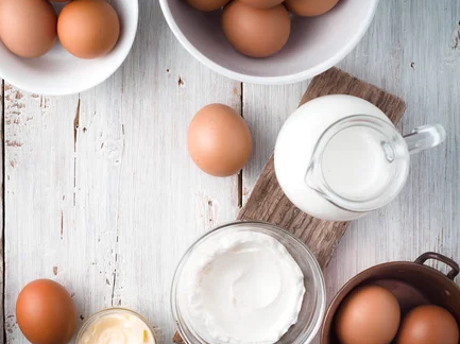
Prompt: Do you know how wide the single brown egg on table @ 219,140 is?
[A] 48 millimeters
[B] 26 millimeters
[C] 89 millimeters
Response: [A] 48 millimeters

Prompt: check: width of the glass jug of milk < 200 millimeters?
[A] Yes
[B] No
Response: [A] Yes

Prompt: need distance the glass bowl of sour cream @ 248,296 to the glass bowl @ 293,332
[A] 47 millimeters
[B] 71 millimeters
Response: [A] 47 millimeters

